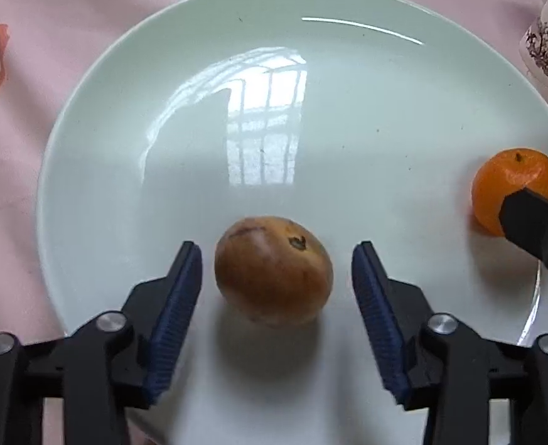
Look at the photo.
Input: Taking depth into account, what's the distance between point (159, 380) and point (476, 139) (millimetres)?
Output: 188
Input: Taking depth into account, what's the distance between point (51, 355) and point (120, 186) (millimetres)?
Output: 95
Input: Taking depth into account, what's the distance between point (176, 241) and point (104, 154) (millimetres)?
Output: 49
Input: what is distance of point (274, 197) to the camera
(Unit: millimetres)
Output: 173
Input: Can you tell how far point (159, 380) is from the camera (millimetres)?
Output: 74
